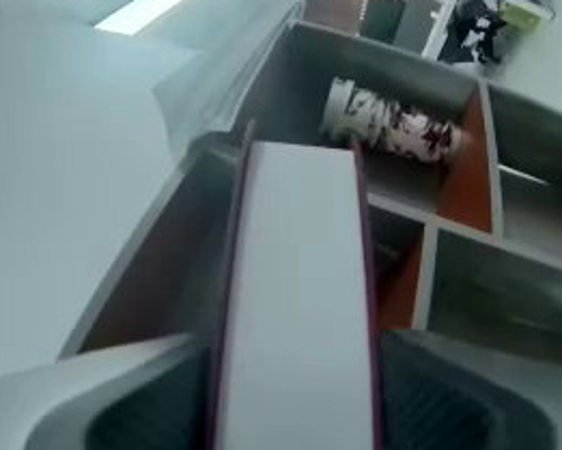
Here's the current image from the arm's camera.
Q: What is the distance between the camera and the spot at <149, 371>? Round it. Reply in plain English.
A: That's 0.07 m.
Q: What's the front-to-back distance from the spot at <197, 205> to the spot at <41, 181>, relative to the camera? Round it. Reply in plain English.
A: Looks like 0.08 m.
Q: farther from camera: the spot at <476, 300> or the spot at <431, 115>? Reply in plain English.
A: Farther: the spot at <431, 115>
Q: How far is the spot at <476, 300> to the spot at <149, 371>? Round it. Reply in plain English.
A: Roughly 0.37 m in a straight line.
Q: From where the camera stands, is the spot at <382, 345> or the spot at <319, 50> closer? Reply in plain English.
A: The spot at <382, 345> sits closer.
